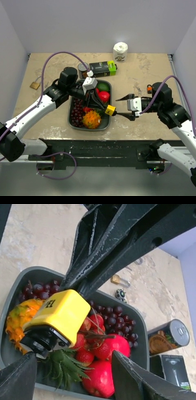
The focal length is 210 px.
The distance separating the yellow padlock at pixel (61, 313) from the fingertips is 3 cm.
